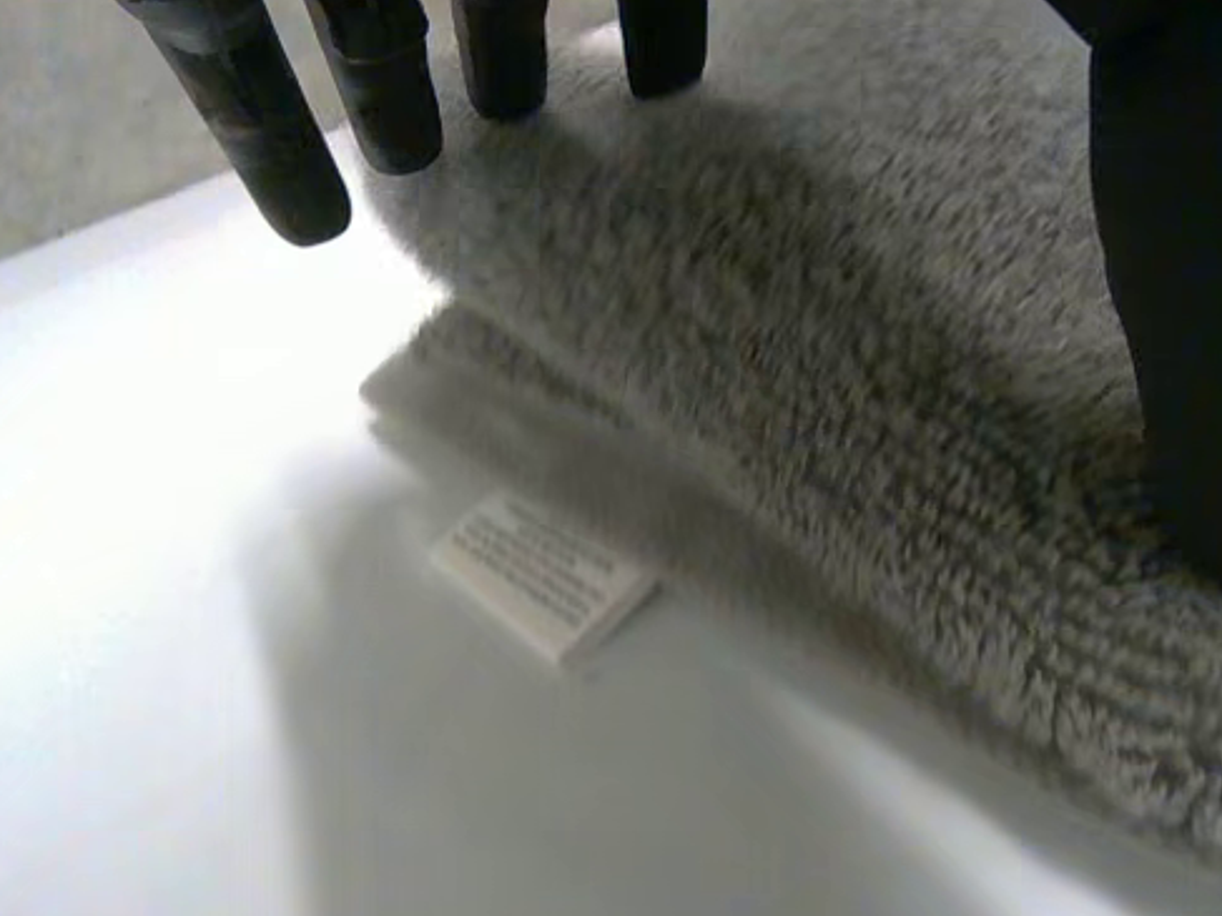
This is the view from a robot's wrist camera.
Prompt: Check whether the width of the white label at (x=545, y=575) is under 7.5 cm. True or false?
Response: True

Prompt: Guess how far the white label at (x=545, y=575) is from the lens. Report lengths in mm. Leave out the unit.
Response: 360

